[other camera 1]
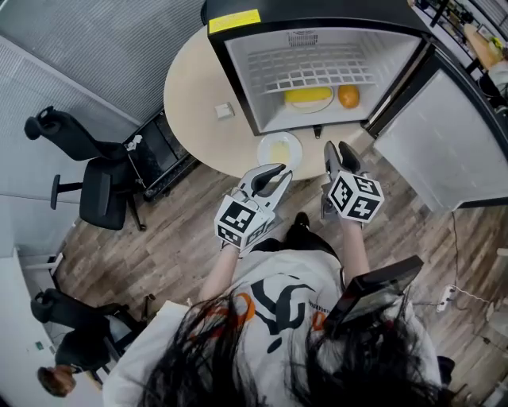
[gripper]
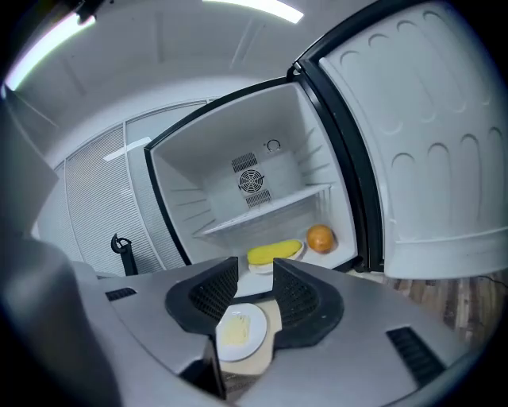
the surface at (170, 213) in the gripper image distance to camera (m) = 0.24
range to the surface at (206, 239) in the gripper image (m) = 0.33
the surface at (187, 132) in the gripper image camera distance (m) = 0.23
